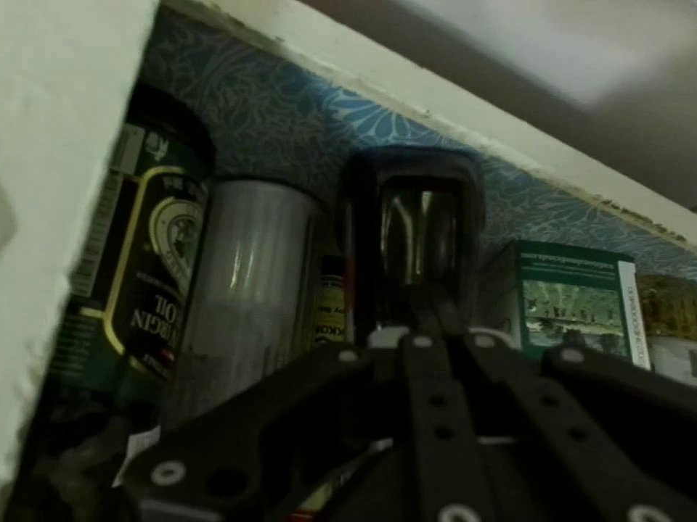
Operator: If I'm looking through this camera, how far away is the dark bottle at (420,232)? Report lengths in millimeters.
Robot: I'd estimate 207 millimeters.
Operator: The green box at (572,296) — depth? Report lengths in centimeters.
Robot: About 27.8 centimeters from the camera.
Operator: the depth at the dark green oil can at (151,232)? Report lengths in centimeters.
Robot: Its depth is about 17.6 centimeters.
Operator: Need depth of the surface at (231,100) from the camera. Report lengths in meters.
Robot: 0.200 meters, roughly.
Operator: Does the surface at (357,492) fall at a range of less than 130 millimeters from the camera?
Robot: Yep.
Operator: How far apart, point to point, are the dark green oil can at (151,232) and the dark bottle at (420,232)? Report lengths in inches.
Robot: It comes to 3.9 inches.
